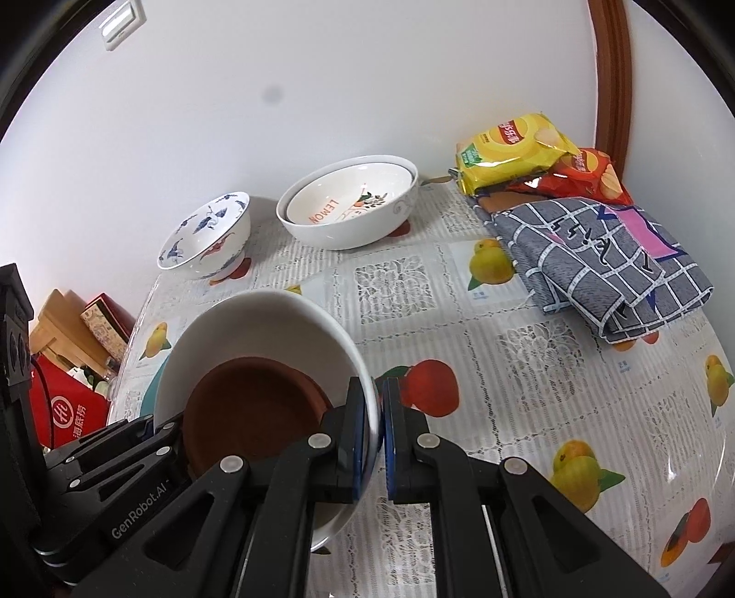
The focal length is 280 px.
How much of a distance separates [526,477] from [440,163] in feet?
1.601

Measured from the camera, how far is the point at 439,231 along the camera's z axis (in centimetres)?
35.0

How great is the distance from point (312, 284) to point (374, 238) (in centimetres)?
9.1

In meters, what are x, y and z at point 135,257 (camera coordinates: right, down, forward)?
(-0.551, -0.129, 0.474)

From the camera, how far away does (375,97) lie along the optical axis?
0.342 metres

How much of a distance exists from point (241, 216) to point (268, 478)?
364 millimetres

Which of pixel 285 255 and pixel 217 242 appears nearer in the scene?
pixel 217 242

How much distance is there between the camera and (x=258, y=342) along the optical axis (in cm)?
14.2

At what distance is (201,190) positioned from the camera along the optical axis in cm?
40.9

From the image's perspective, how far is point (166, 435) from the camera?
9.3 centimetres

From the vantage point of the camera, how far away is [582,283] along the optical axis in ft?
0.613

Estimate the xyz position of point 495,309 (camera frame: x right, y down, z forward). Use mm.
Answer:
(120, -4, 261)

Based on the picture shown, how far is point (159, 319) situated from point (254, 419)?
415 millimetres

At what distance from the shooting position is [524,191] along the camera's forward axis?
1.144 ft

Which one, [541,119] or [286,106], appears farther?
[286,106]

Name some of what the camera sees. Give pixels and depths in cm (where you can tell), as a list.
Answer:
- white wall switch (120,23)
- plain white wall (321,83): 31.3 cm
- round table (528,322): 24.4 cm

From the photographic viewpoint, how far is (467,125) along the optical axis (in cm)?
38.0

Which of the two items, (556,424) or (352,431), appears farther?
(556,424)
